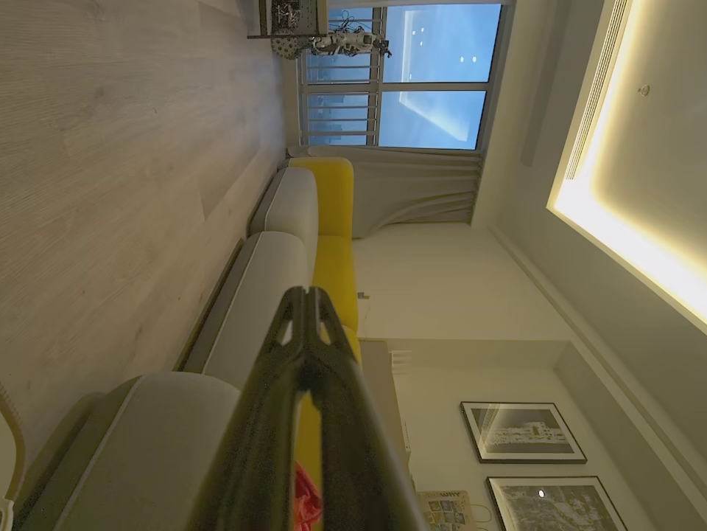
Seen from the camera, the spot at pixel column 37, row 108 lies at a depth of 0.53 m.
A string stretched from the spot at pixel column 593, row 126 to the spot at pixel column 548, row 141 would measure 0.43 m.
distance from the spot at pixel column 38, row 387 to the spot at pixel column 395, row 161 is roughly 3.61 m
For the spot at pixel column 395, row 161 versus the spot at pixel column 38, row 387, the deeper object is the spot at pixel column 395, row 161.
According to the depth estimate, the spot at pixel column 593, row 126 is 3.06 m from the camera.
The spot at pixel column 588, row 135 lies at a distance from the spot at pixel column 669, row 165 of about 0.71 m.
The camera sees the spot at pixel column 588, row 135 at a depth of 3.09 m.
